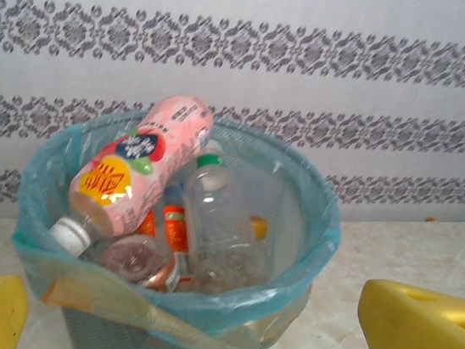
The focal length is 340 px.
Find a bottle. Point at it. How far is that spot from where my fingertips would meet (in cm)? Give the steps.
Where the fingertips would meet: pixel (193, 294), depth ≈ 9.4 cm
Bottle: pixel (114, 191), depth ≈ 25.6 cm
Ahead = object depth − fingertip depth = 25.6 − 9.4 = 16.2 cm
Right of the fingertips ≈ -5.9 cm
Down from the fingertips ≈ -2.0 cm
Straight-line distance = √(ahead² + right² + down²) = √(16.2² + (-5.9)² + (-2.0)²) = 17.4 cm
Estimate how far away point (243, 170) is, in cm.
39.5
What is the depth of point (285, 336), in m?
0.48
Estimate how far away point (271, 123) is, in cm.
58.4
